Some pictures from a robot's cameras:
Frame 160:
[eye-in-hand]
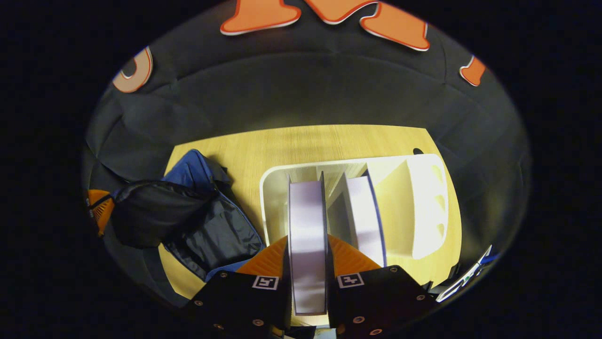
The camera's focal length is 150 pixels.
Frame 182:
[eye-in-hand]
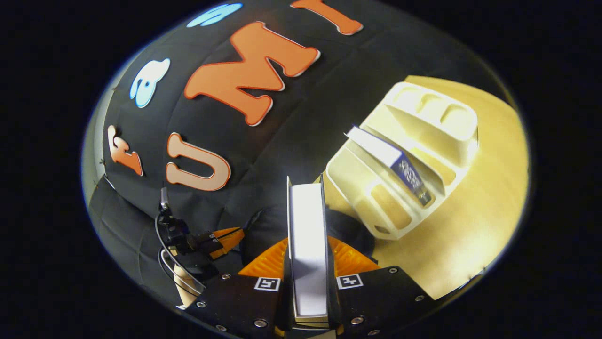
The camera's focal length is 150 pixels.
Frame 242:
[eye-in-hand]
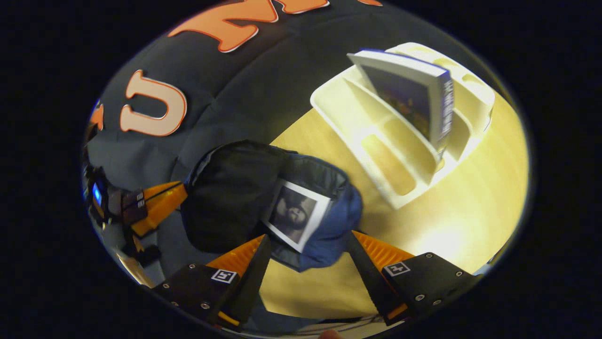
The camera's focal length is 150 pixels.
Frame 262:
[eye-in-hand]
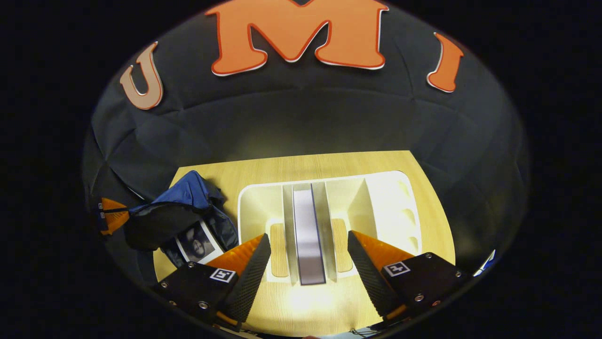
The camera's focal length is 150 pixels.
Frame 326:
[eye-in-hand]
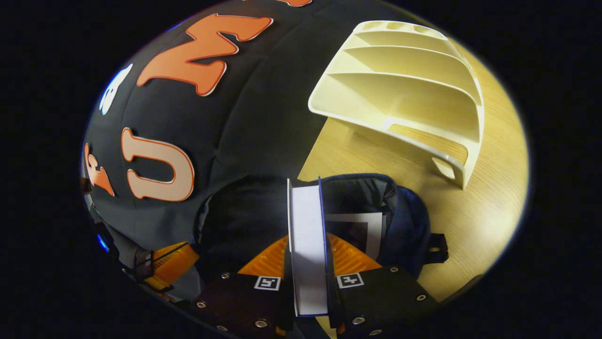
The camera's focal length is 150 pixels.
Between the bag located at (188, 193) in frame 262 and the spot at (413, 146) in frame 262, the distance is 0.843 metres.
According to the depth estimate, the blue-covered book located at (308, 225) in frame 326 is 0.129 metres from the camera.
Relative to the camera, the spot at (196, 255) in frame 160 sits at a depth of 0.248 metres.
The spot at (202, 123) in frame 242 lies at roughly 0.349 metres from the camera.
